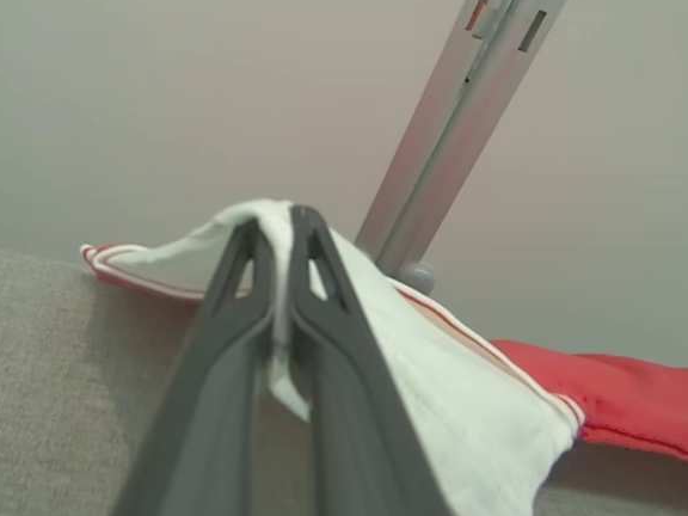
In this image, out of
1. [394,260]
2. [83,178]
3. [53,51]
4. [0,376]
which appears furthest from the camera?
[394,260]

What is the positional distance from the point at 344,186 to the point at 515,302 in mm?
243

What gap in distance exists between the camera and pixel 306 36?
454 mm

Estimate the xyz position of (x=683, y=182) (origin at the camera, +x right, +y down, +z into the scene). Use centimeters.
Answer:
(32.9, -7.6, 60.4)

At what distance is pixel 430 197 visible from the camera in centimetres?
56.6

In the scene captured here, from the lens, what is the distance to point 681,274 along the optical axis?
675mm

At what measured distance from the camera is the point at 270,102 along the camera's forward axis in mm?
480

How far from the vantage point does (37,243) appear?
1.689 ft

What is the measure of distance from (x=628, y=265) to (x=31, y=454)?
631mm

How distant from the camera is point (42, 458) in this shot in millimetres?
155

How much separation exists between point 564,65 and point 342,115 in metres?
0.194

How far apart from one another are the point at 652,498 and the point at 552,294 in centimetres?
43.2

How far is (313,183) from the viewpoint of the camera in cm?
53.2

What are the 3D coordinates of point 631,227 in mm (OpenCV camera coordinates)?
(287, -33, 627)

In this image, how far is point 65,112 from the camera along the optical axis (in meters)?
0.451

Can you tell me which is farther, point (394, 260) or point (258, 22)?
point (394, 260)

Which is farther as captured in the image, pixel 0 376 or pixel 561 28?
pixel 561 28

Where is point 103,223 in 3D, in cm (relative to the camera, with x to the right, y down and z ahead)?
(-22.3, -3.1, 51.6)

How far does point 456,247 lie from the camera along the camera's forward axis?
60.6 cm

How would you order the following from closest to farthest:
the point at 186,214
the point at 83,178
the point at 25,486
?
the point at 25,486
the point at 83,178
the point at 186,214

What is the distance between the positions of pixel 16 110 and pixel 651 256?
63.8 centimetres

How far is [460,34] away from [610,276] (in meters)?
0.329

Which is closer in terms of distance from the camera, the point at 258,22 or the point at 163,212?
the point at 258,22
